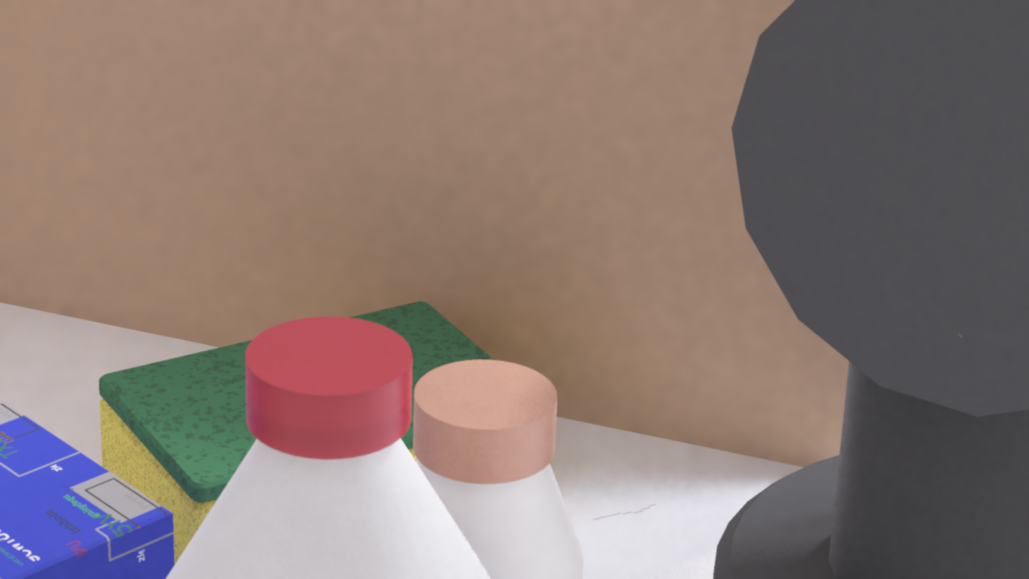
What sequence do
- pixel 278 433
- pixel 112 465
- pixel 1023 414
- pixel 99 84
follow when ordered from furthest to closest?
pixel 99 84 → pixel 112 465 → pixel 1023 414 → pixel 278 433

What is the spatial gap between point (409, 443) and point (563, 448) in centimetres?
7.8

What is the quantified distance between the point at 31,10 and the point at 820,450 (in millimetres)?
275

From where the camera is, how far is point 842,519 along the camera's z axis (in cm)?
66.1

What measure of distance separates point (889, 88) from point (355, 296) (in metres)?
0.28

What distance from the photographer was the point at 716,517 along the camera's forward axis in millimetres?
759

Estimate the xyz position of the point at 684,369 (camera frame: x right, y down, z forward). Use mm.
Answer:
(51, 24, 786)

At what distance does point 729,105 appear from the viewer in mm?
745

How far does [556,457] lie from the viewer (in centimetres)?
78.6

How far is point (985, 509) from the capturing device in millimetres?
618

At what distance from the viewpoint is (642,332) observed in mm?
785

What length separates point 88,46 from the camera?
2.656 ft

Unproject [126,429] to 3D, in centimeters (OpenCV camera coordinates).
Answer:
(-10.8, 3.9, 73.7)

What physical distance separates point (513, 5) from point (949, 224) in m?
0.21

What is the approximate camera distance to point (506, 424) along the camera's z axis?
0.54 m

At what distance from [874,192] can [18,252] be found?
0.36m

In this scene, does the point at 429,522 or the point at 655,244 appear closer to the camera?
the point at 429,522

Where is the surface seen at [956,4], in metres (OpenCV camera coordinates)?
(0.093, -0.060, 0.553)

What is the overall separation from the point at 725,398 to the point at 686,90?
0.10 metres

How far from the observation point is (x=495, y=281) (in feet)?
2.61

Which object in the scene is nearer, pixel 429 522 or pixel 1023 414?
pixel 429 522

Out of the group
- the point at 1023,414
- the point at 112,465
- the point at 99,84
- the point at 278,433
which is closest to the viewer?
the point at 278,433

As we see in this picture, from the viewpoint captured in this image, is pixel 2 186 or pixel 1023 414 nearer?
pixel 1023 414
